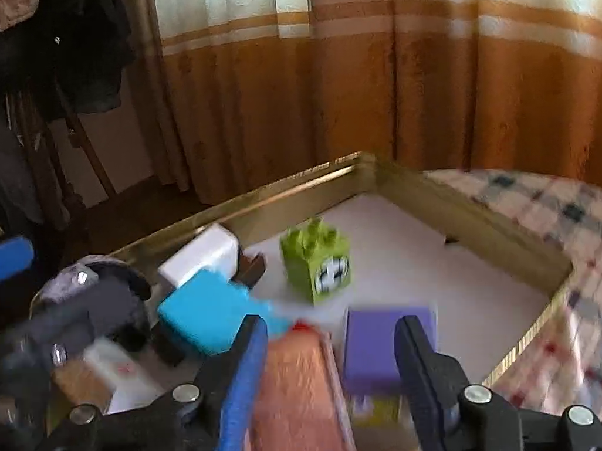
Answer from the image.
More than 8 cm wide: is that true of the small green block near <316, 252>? no
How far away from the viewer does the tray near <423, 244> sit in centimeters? 26.4 cm
